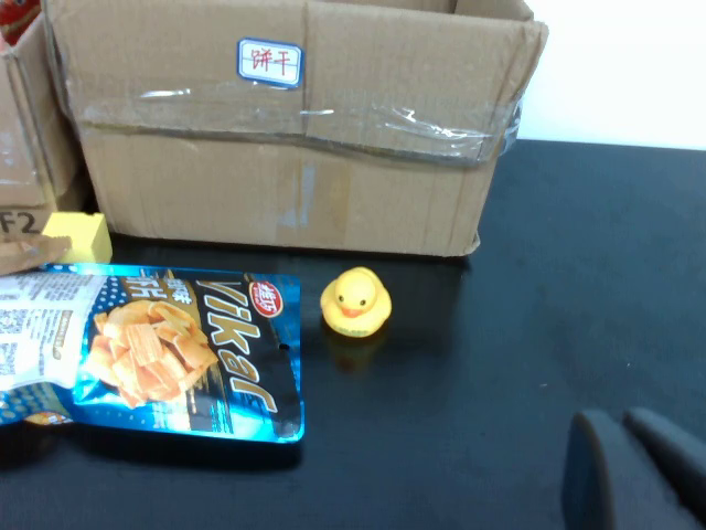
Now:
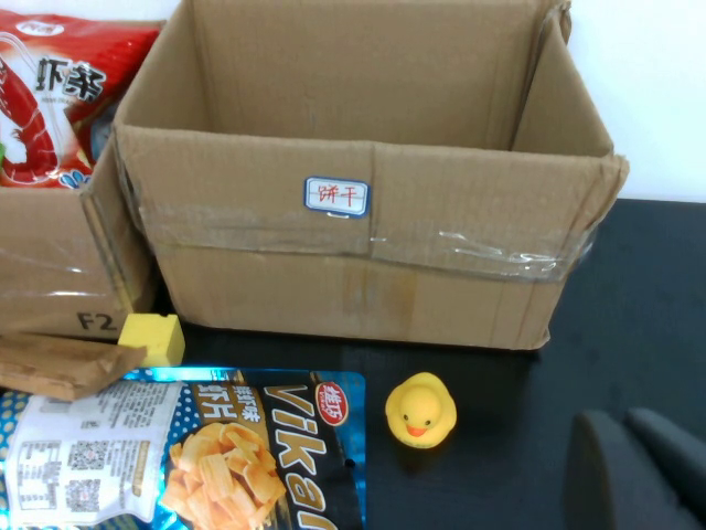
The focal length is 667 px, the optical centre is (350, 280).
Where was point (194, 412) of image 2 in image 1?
[121, 292]
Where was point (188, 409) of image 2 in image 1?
[114, 290]
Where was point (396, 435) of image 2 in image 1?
[331, 325]
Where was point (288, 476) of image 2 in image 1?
[220, 351]
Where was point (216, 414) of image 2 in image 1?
[145, 294]
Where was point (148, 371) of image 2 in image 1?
[72, 267]
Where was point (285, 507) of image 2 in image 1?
[217, 373]
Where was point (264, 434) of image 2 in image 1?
[195, 315]
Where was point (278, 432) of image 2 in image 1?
[210, 315]
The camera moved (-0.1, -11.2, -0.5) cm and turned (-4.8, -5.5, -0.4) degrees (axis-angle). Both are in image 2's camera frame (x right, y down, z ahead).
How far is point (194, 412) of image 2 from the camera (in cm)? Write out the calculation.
Match in image 1: (121, 292)
Lens distortion: small
Corrected for the turn = (121, 292) rotated by (4.8, 5.5, 0.4) degrees = (190, 235)
Shift in y = 235 − 412 = -177 px
Pixels from centre = 235 − 280 = -45 px
Depth = (focal length × move down − pixels from centre × move ahead) / shift = (667 × (-11.2) − (-45) × (-0.5)) / (-177) = (-7470.4 − 22.5) / (-177) = -7492.9 / (-177) = 42.3 cm
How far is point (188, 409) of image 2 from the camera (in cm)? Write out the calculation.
Match in image 1: (114, 290)
Lens distortion: small
Corrected for the turn = (114, 290) rotated by (4.8, 5.5, 0.4) degrees = (184, 233)
Shift in y = 233 − 409 = -176 px
Pixels from centre = 233 − 280 = -47 px
Depth = (focal length × move down − pixels from centre × move ahead) / shift = (667 × (-11.2) − (-47) × (-0.5)) / (-176) = (-7470.4 − 23.5) / (-176) = -7493.9 / (-176) = 42.6 cm
